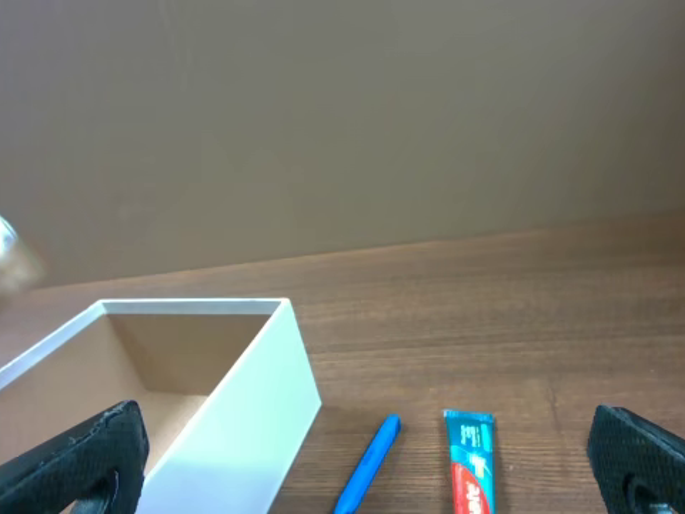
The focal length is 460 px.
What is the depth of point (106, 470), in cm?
8.0
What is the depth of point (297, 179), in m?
0.604
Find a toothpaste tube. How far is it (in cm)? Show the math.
Location: (471, 426)
Edge pixels: (451, 462), (492, 461)
Apparent size = √((492 - 451)² + (462 - 461)²) = 41 px
Physical size ≈ 2.6 cm
Depth = focal length × physical size / apparent size = 460 × 2.6 / 41 = 29.2 cm
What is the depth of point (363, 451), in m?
0.325
